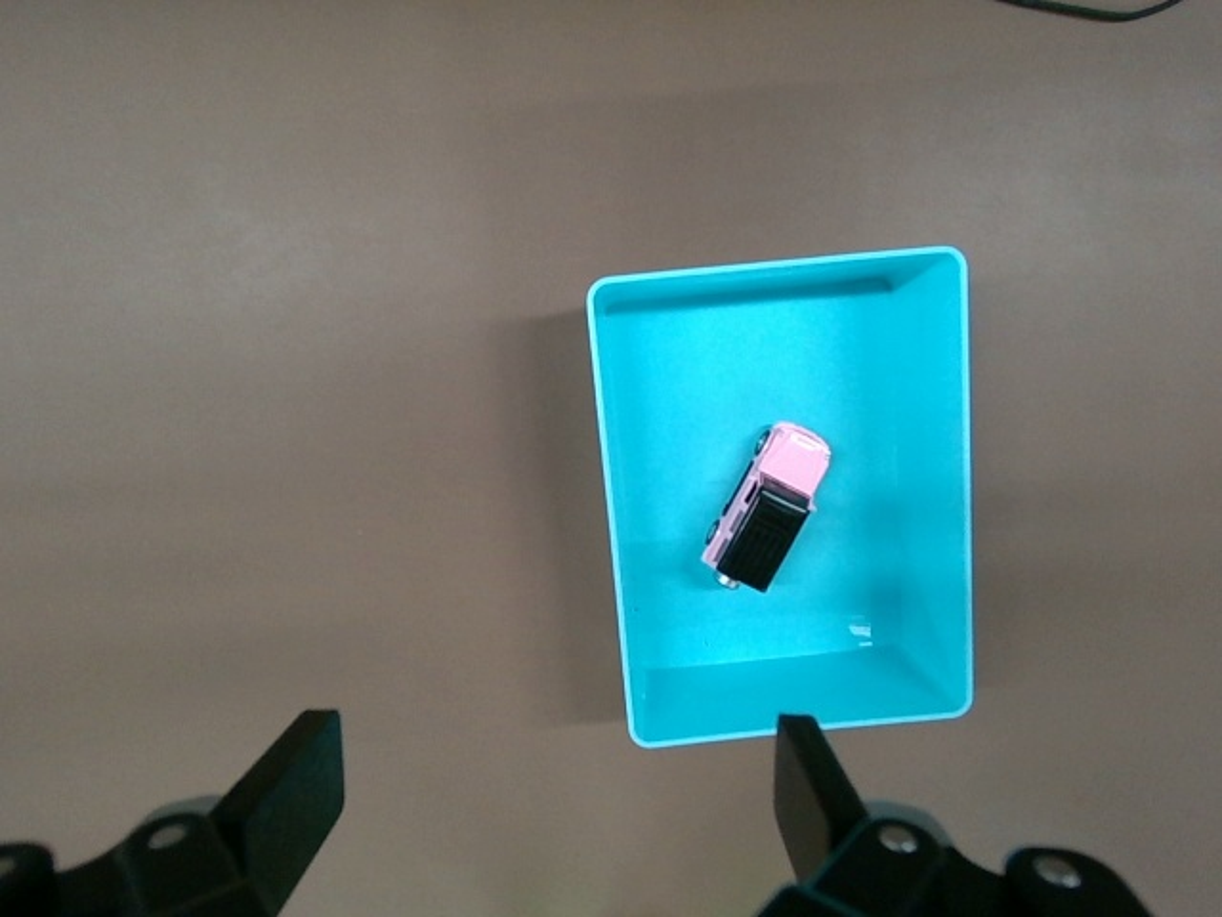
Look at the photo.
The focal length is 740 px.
Question: Which direction in the image, down or up, should the turquoise bin near x=842, y=344 be moved toward the pink jeep toy?
Answer: Down.

Question: which way should the turquoise bin near x=842, y=344 move sideways to be horizontally centered in the image? one word please.
Answer: Left.

Question: With the gripper fingers opening to 14 centimetres, is the pink jeep toy too wide to fit between them?
Answer: No.

